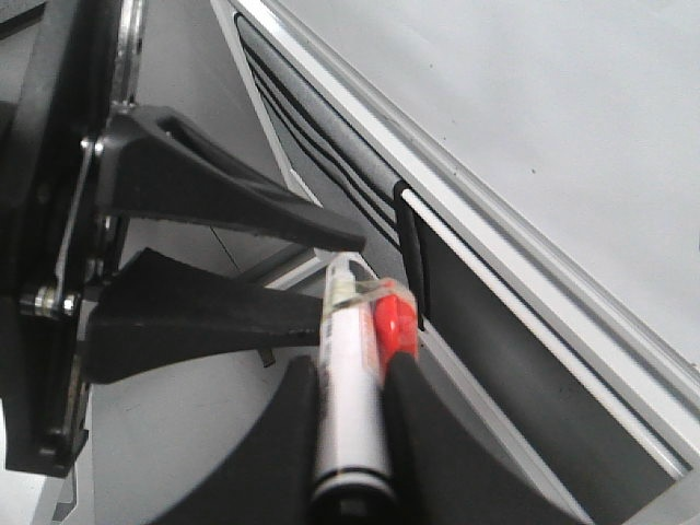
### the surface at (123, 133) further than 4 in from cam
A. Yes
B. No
A

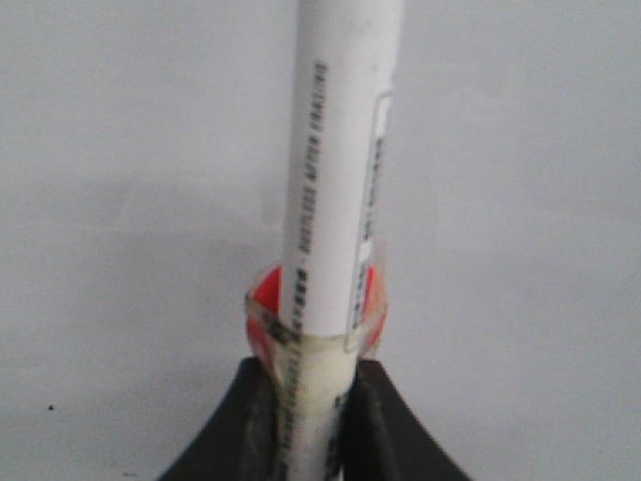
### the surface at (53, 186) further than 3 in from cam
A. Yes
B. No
A

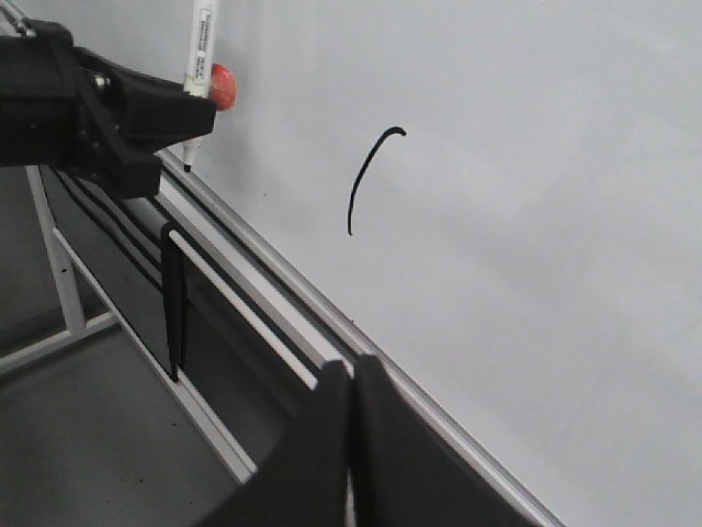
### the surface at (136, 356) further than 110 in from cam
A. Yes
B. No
B

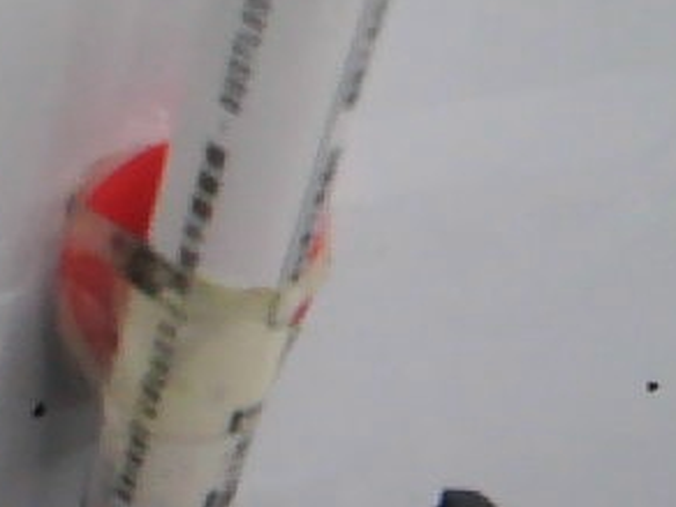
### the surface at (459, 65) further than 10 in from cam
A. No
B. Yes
A

